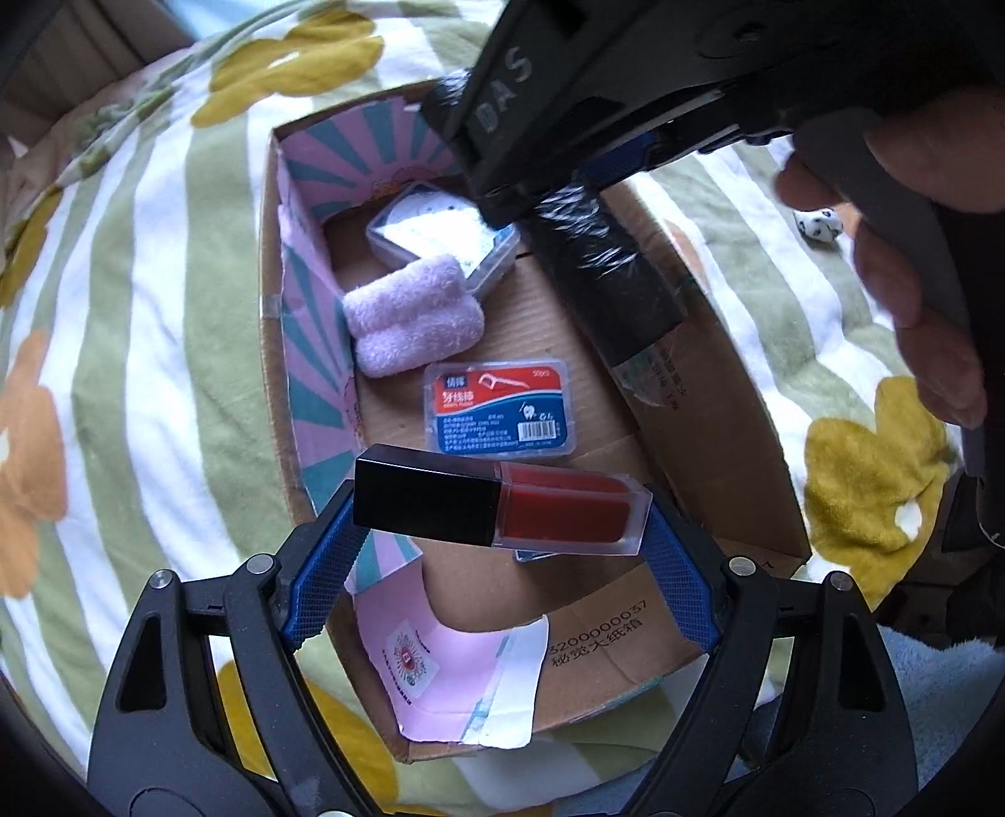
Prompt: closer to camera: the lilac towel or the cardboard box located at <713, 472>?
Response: The cardboard box

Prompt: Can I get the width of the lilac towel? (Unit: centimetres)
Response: 7.0 cm

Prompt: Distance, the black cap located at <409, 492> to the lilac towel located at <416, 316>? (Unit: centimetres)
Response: 12.7 cm

